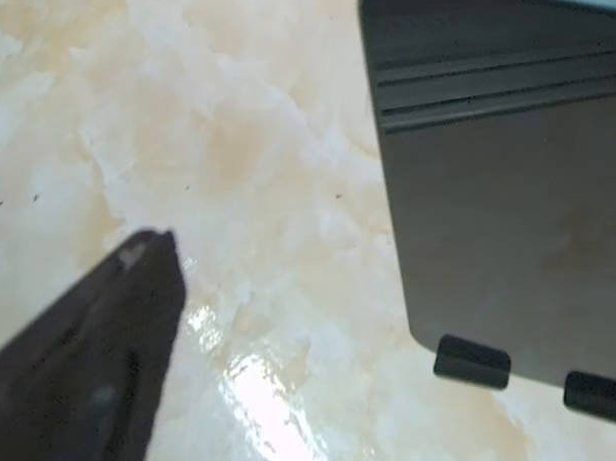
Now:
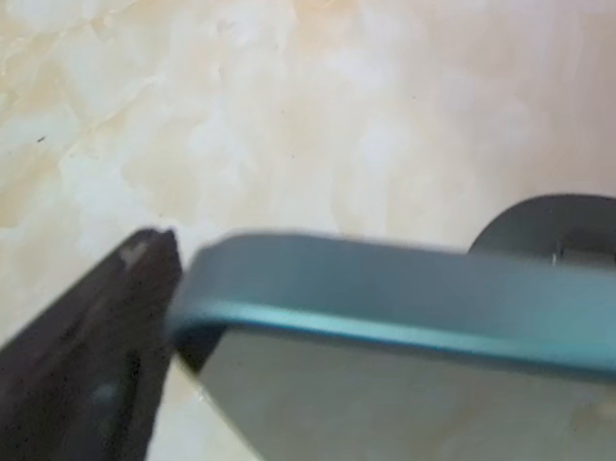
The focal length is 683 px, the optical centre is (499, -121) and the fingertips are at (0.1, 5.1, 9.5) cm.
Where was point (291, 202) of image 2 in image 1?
[327, 52]
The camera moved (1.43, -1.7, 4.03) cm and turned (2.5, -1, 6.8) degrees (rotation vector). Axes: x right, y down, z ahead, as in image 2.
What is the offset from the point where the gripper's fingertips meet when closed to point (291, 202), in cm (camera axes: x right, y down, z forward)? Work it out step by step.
Match in image 1: (327, 52)
Lens distortion: small, but non-square pixels can throw off triangulation
Depth ~ 22.4 cm
Right of the camera ~ -6.8 cm
Down from the camera ~ 9.9 cm
From the fingertips = (right, down, depth) - fingertips = (-6.8, 9.9, 22.4) - (0.1, 5.1, 9.5) = (-6.9, 4.8, 12.9) cm
Would the fingertips close on that exact spot? no
